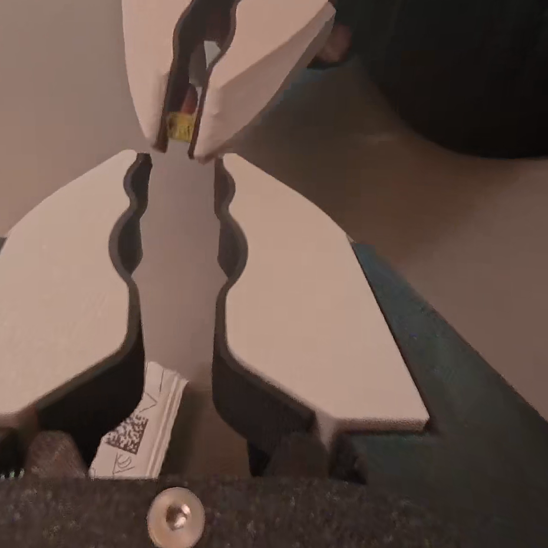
- the spot at pixel (138, 425) depth beyond the spot at pixel (331, 449): 9.0 cm.
- closer: the spot at pixel (9, 307) or the spot at pixel (358, 122): The spot at pixel (9, 307).
- the spot at pixel (125, 266) distance from lens: 10.0 cm.
